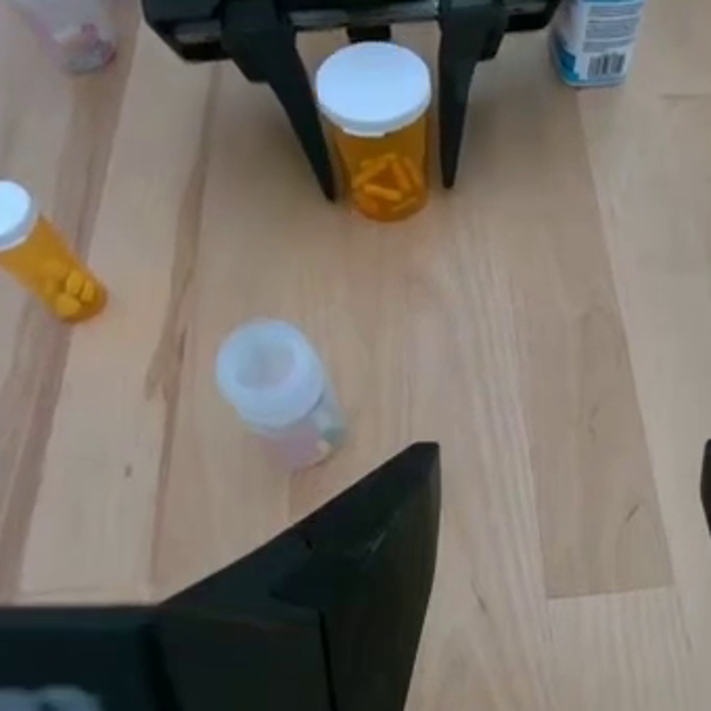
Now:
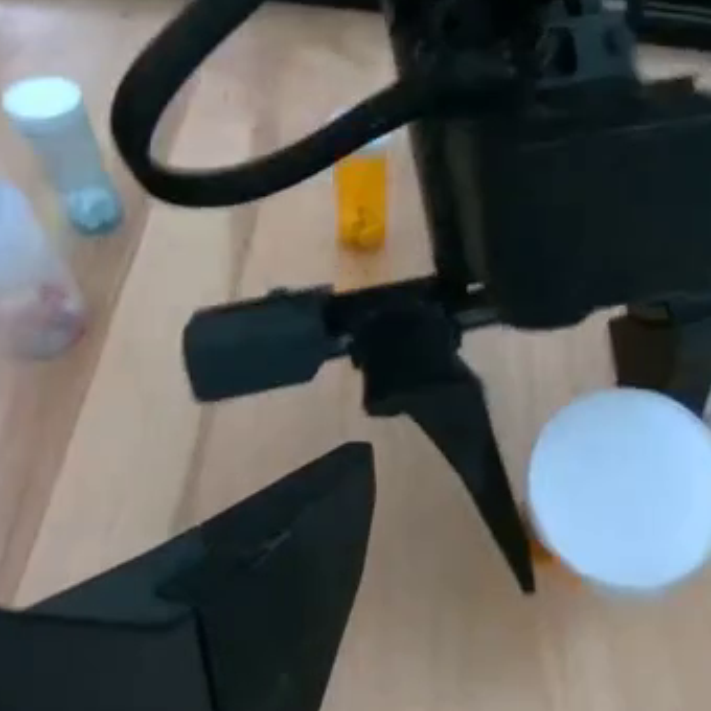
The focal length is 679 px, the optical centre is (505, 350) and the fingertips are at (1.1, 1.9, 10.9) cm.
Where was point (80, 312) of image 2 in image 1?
[110, 40]
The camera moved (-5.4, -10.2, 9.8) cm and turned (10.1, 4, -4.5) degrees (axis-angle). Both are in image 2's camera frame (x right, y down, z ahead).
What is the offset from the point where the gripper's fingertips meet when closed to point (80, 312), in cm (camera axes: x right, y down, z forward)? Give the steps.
Match in image 1: (110, 40)
Lens distortion: small
Corrected for the turn = (110, 40) rotated by (-10.1, -4, 4.5) degrees = (94, 135)
Parallax in y = 135 - 312 = -177 px
Pixels from centre = 135 - 350 = -215 px
Depth = (focal length * move down - pixels from centre * move ahead) / parallax = (679 * (-10.2) - (-215) * 9.8) / (-177) = (-6925.8 - (-2107)) / (-177) = -4818.8 / (-177) = 27.2 cm
Right of the camera: about -17.2 cm
Down from the camera: about -1.5 cm
From the fingertips = (right, down, depth) - fingertips = (-17.2, -1.5, 27.2) - (1.1, 1.9, 10.9) = (-18.3, -3.4, 16.3) cm
If I closed now, would that point be between the fingertips? no
